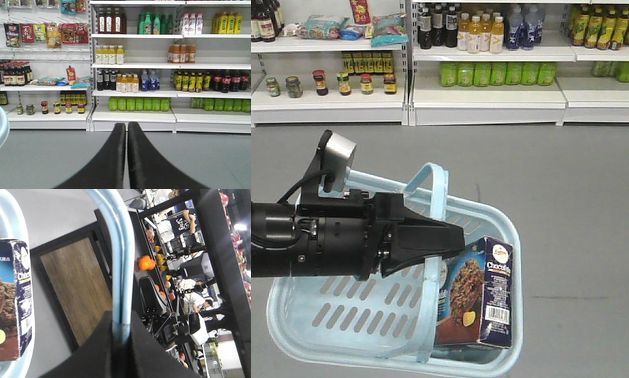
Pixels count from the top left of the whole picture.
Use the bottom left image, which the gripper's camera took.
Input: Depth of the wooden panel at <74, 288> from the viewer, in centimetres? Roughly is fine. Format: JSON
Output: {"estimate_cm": 134}
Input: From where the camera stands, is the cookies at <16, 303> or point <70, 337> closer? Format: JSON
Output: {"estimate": "cookies at <16, 303>"}
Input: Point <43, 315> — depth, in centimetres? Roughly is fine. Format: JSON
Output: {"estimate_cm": 138}
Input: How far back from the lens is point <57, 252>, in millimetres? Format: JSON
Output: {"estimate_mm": 1324}
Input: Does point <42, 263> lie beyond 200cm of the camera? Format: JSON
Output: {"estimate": false}
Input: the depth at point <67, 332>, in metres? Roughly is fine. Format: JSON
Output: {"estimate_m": 1.52}
